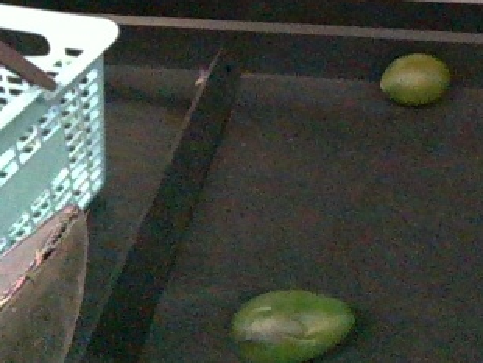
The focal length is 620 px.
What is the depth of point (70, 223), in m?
0.09
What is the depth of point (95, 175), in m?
0.65
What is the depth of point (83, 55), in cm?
53.9
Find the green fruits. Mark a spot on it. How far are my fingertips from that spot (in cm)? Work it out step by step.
Where the fingertips would meet: pixel (339, 231), depth ≈ 10.0 cm
Green fruits: pixel (292, 329), depth ≈ 49.8 cm
Forward = object depth − fingertip depth = 49.8 − 10.0 = 39.8 cm
Right of the fingertips ≈ -0.7 cm
Down from the fingertips ≈ 16.9 cm
Total distance = √(forward² + right² + down²) = √(39.8² + (-0.7)² + 16.9²) = 43.2 cm
